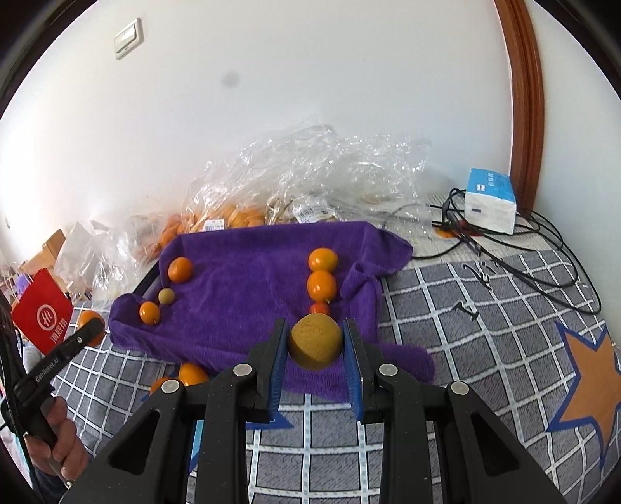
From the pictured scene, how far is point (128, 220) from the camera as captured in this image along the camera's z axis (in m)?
0.380

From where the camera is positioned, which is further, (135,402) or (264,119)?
(264,119)

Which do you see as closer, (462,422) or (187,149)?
(462,422)

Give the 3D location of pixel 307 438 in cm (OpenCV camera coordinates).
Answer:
(-0.6, 13.7, 15.1)

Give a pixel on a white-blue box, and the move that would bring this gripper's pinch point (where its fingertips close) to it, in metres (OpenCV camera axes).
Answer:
[491,200], offset (0.260, -0.131, 0.145)

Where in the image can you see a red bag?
(43, 309)

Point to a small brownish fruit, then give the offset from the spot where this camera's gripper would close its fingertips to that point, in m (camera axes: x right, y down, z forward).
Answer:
(166, 296), offset (-0.205, 0.008, 0.152)

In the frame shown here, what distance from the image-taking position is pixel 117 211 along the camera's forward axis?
0.504m

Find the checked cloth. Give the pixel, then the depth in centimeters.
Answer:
(485, 330), 17.5 centimeters

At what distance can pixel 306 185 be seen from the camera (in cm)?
37.5

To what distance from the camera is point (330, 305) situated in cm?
24.9

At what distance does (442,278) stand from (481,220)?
0.153 meters

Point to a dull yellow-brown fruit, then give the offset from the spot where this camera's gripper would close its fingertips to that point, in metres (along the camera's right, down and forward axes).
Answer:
[315,340], offset (-0.001, -0.002, -0.026)

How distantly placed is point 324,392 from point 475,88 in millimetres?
548

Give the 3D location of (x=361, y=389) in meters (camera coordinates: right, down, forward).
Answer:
(0.015, 0.041, 0.069)

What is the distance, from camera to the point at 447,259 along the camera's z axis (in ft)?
0.886

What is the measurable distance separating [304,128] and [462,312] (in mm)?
384

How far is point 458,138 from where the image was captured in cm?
36.1

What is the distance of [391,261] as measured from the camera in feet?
0.917

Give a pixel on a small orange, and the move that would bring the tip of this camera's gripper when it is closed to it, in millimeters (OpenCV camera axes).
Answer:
(150, 312), offset (-216, 27, 124)

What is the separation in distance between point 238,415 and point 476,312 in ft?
0.750

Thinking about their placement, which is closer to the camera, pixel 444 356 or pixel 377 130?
pixel 444 356

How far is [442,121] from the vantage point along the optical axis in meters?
0.347
